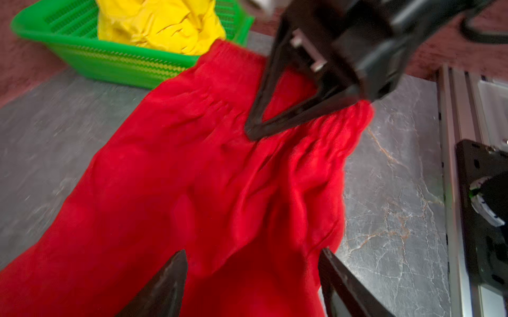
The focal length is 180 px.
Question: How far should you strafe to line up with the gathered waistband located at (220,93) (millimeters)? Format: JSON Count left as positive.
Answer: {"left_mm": 25}

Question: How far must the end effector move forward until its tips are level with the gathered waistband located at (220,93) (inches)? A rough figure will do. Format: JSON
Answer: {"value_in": 4}

